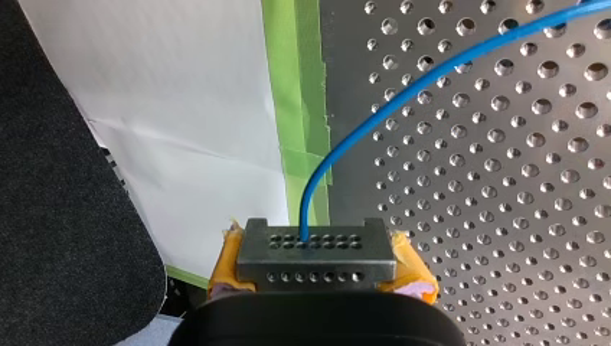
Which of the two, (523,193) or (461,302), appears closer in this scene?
(523,193)

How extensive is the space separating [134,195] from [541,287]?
435 millimetres

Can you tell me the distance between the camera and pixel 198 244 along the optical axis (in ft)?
1.602

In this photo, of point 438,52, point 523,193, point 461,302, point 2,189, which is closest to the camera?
point 438,52

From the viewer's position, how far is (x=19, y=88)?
0.434 metres

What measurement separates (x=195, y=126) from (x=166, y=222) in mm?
172

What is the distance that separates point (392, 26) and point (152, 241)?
400 millimetres

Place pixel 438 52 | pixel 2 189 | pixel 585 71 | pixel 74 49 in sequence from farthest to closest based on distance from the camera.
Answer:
pixel 2 189 → pixel 74 49 → pixel 438 52 → pixel 585 71

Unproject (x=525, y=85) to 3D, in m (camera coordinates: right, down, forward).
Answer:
(0.112, -0.051, 0.225)

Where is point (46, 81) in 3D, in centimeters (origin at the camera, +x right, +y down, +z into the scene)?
(-26.8, -10.7, 44.8)

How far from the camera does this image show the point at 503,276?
303 millimetres

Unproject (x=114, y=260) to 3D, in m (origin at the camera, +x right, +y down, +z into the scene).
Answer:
(-0.229, 0.089, 0.517)

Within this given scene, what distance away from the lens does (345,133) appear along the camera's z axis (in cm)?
29.4

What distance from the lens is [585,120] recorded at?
8.60 inches

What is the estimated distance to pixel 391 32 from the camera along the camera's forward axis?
239 millimetres

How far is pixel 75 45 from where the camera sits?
0.402m

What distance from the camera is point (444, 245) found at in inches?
12.27

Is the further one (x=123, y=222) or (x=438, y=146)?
(x=123, y=222)

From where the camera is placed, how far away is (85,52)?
401mm

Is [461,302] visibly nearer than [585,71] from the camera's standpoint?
No

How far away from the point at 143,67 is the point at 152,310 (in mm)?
295

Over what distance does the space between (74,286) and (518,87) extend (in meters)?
0.500

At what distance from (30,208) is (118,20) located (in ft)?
0.807
